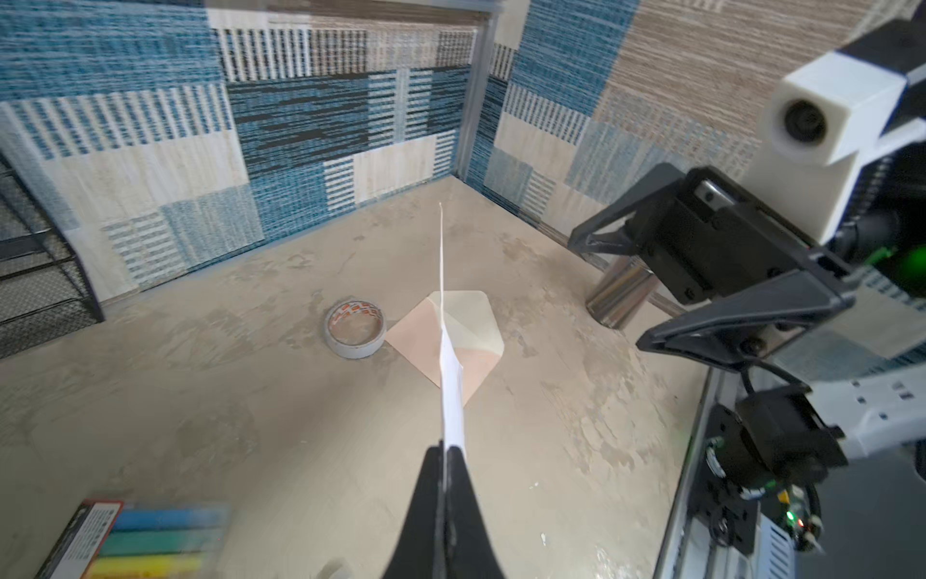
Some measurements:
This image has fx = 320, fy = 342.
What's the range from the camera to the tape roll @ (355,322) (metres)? Around 0.521 metres.
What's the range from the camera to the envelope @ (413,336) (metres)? Around 0.522 metres.
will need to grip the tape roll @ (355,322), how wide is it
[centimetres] Around 9.3 centimetres.
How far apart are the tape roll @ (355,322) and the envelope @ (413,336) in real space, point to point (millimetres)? Around 95 millimetres.
